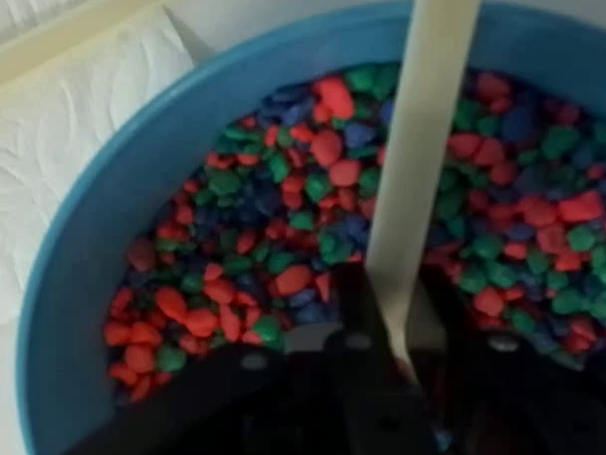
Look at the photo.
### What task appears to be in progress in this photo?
Possibly stirring or scooping small stones

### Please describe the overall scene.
A round blue container holds many small red, green and blue pieces that resemble gravel. A long, pale handle-like object extends down into the view, and dark gripper parts appear along the lower edge. White, textured material that resembles a paper towel lies to the left of the container.

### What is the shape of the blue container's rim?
The rim of the blue container is round.

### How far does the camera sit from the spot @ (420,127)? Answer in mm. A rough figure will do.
About 144 mm.

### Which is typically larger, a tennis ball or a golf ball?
A tennis ball

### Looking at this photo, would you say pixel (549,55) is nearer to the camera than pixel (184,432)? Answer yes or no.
No.

